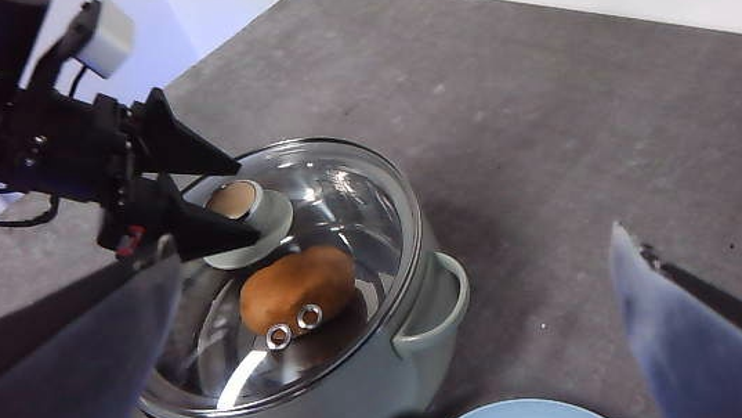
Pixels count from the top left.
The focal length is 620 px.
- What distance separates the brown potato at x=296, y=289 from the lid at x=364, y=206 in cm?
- A straight line from the brown potato at x=296, y=289 to the lid at x=364, y=206 would be 9.4 cm long.
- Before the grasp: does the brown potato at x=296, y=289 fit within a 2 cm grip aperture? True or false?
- False.
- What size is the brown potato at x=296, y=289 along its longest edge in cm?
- Judging from the image, the brown potato at x=296, y=289 is about 9.5 cm long.
